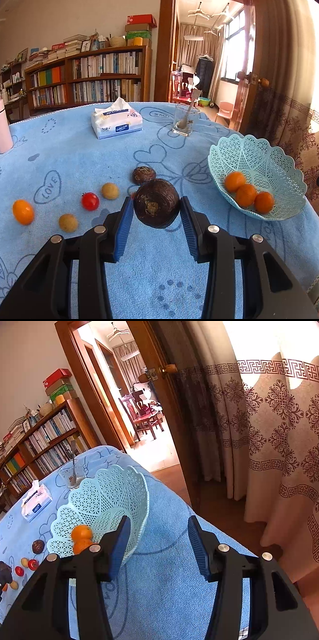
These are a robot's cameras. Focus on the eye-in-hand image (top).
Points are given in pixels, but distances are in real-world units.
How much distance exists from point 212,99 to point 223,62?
1.242m

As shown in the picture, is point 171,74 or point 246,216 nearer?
point 246,216

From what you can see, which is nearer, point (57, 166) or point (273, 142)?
point (57, 166)

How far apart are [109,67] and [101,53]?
0.166m

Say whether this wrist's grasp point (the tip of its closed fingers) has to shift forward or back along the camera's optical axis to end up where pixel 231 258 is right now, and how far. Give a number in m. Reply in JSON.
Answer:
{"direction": "back", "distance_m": 0.079}

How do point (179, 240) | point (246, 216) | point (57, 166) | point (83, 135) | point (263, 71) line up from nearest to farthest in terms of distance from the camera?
point (179, 240) < point (246, 216) < point (57, 166) < point (83, 135) < point (263, 71)

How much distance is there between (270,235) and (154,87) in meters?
1.434

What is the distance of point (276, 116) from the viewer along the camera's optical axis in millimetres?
770

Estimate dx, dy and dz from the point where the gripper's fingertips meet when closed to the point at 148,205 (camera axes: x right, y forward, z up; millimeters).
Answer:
(-6, -16, 1)

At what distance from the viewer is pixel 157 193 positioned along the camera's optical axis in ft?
0.374

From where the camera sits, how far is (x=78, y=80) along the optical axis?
3.875 ft

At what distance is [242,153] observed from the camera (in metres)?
0.306

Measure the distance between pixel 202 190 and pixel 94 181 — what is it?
0.189 m

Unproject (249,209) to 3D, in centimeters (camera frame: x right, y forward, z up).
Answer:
(15.4, 21.5, -8.4)

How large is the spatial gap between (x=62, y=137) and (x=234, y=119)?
153.5cm

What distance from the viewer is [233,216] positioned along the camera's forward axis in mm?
207

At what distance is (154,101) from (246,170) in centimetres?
129.4

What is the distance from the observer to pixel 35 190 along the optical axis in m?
0.201

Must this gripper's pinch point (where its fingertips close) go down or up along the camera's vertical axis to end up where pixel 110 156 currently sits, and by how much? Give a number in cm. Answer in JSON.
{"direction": "up", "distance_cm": 4.3}

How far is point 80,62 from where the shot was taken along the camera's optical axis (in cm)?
110.1

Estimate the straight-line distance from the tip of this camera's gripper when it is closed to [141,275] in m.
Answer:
0.097

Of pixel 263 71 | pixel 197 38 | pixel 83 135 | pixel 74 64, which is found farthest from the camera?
pixel 197 38

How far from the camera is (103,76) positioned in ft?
3.745

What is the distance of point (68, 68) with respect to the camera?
1.097 m

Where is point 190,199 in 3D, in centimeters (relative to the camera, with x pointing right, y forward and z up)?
(4.9, 23.2, -6.4)

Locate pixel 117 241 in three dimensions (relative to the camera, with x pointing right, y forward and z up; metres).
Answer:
(-0.022, 0.068, -0.042)

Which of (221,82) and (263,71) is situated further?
(221,82)
